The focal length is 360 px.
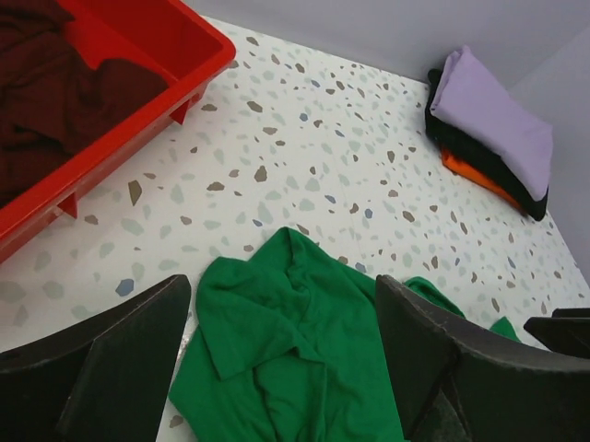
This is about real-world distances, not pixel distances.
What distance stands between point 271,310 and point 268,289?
0.061 feet

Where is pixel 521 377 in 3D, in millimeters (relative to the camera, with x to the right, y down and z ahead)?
(33, 23, 53)

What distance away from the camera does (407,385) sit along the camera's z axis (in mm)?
106

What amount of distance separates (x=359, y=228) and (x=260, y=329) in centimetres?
18.8

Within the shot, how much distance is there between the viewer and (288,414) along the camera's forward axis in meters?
0.29

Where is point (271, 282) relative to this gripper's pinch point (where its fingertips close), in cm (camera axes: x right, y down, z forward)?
(-1.8, 2.8, 17.6)

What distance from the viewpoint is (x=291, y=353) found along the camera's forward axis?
0.31 meters

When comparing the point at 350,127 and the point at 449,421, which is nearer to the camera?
the point at 449,421

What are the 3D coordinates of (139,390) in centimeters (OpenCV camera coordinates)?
(-4.5, 4.7, 10.0)

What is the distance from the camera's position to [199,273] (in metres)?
0.32

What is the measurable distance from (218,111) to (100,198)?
17.1cm

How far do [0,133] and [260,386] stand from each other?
279 millimetres

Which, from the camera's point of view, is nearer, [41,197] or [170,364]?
[170,364]

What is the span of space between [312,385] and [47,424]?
0.862 feet

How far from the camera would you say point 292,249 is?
362mm

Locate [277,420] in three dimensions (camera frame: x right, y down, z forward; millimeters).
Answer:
(-19, 158, 287)

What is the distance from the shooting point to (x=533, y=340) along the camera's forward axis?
500 mm

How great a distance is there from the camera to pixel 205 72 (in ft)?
1.08

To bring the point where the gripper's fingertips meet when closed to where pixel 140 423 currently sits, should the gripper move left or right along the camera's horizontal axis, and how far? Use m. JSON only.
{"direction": "left", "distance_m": 0.037}

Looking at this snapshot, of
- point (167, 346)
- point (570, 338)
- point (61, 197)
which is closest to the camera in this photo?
point (167, 346)

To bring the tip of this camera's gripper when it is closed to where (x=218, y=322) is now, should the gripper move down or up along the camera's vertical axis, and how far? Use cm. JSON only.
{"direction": "down", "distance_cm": 5.9}

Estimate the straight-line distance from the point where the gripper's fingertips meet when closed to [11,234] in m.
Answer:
0.17

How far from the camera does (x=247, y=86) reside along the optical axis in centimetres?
46.1

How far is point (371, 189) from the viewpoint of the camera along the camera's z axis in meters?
0.48

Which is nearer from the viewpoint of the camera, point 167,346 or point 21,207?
point 167,346

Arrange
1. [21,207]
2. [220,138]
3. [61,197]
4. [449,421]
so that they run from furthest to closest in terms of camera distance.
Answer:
[220,138], [61,197], [21,207], [449,421]

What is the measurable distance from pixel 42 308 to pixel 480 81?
2.346 ft
